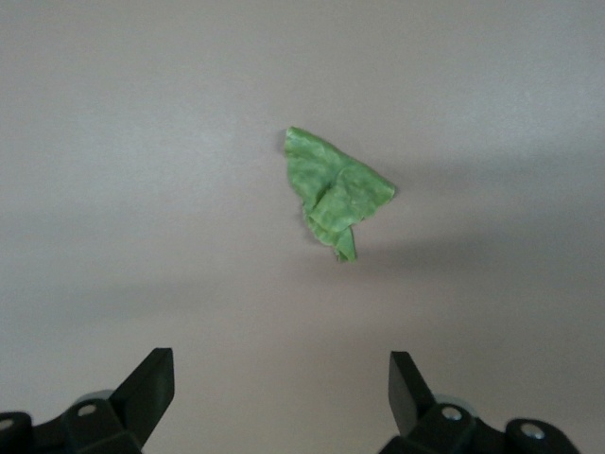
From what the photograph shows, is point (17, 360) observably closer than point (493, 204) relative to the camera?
No

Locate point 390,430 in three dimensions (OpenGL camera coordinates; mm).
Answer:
(98, -229, -416)

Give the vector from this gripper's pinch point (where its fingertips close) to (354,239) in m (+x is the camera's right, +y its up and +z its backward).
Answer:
(0.061, 0.053, -0.215)

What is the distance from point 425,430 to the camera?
9.8 centimetres

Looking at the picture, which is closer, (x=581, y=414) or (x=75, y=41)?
(x=75, y=41)

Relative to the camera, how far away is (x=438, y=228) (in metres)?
0.374

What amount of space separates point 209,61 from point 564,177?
1.205 feet

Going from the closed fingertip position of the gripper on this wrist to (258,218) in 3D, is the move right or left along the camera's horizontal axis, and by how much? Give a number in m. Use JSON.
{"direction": "left", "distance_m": 0.038}

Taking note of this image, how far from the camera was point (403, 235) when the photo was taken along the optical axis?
377mm

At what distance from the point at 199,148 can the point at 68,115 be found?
0.447ft

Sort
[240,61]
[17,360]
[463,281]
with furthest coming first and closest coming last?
[17,360], [463,281], [240,61]

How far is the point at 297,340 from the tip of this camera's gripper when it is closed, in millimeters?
243

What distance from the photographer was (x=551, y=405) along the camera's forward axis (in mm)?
404

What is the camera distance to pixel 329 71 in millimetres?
350

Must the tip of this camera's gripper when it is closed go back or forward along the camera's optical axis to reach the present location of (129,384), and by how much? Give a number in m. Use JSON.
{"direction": "back", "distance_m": 0.043}

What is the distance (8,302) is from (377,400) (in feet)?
1.394

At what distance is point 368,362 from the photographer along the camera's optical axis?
402mm

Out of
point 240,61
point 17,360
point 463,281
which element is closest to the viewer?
point 240,61

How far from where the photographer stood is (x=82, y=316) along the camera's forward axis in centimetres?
40.3

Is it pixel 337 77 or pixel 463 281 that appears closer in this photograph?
pixel 337 77

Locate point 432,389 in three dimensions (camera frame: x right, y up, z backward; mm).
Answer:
(141, -176, -405)

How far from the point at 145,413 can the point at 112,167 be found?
1.031ft

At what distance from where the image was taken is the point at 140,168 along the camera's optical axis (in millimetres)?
372

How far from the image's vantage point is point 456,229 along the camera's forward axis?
1.225ft

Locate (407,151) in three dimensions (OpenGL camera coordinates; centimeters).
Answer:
(10.1, 7.8, -36.1)

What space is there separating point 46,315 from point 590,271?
58.6cm

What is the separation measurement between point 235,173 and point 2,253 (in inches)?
10.69
